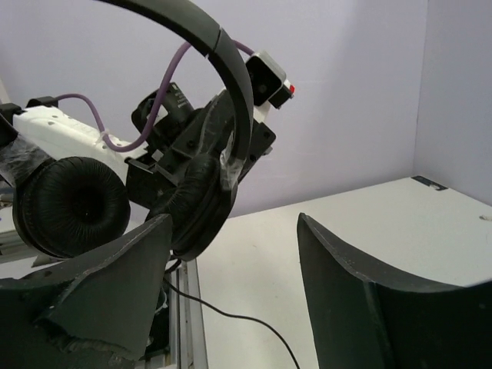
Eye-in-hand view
1. Please report the distance between the lens and the padded earcup located at [181, 201]. [cm] Reply in plain English.
The depth is 18.5 centimetres.
2. The gripper must shift which way to line up with the padded earcup located at [181, 201], left or right? Reply in plain English.
Going by the photo, left.
